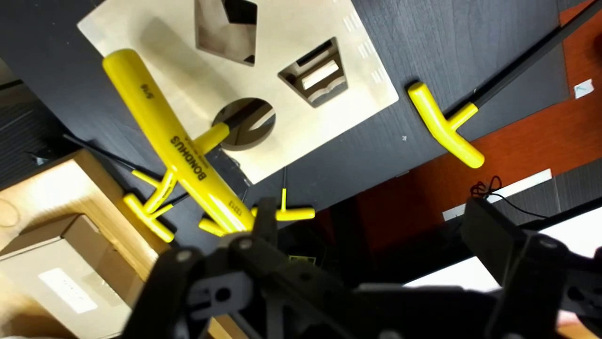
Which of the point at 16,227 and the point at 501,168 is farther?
the point at 501,168

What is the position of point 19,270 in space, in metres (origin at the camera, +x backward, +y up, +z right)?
(-0.368, -0.107, -0.302)

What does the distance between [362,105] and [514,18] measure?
0.744ft

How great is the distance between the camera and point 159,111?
0.602 ft

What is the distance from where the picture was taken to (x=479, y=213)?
14.4 cm

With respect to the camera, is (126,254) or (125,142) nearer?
(125,142)

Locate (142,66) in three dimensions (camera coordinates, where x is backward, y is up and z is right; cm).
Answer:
(-18.5, 5.6, -8.6)

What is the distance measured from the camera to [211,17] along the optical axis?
199 millimetres

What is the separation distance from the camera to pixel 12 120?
1041mm

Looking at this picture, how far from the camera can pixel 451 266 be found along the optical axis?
69.1 centimetres

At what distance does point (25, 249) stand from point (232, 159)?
11.00 inches

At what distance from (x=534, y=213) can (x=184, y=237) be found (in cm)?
145.3

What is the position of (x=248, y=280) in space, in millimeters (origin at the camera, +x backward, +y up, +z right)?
(-111, -36, -18)

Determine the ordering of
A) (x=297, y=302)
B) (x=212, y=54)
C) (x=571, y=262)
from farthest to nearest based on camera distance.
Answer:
1. (x=212, y=54)
2. (x=571, y=262)
3. (x=297, y=302)

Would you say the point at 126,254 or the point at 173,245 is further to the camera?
the point at 173,245

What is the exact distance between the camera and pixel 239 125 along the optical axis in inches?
9.59

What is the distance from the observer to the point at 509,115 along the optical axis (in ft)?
1.27

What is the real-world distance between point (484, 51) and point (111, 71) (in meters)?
0.34

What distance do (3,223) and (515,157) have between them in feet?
4.70

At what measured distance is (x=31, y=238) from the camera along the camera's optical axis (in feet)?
1.21

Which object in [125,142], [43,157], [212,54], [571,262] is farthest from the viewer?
[43,157]

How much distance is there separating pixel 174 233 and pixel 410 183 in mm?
1054

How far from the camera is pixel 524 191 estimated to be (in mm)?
1348
